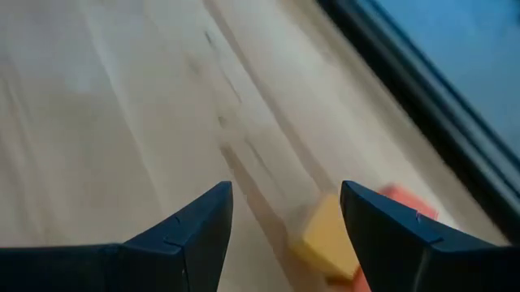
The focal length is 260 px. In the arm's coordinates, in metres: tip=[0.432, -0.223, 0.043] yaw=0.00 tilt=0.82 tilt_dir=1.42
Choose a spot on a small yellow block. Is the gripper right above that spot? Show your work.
Small yellow block: at (322, 246)
Going straight down, the gripper lands at: (269, 215)
Error right in the picture ≈ 0.020 m
Error up in the picture ≈ -0.019 m
Picture right, in the arm's axes = (cos(yaw), sin(yaw)) = (cos(0.00), sin(0.00)) = (1.000, 0.000)
Picture up, in the arm's axes = (-sin(yaw), cos(yaw)) = (0.000, 1.000)
Move = error right × picture right + error up × picture up = 0.020 × (1.000, 0.000) + (-0.019) × (0.000, 1.000) = (0.020, -0.019) m
New position = tip + move = (0.432, -0.223) + (0.020, -0.019) = (0.452, -0.242) m
Distance to move = √(0.020² + (-0.019)²) = 0.028 m
Lined up (within 0.02 m)? 0.028 ≥ 0.02, so no
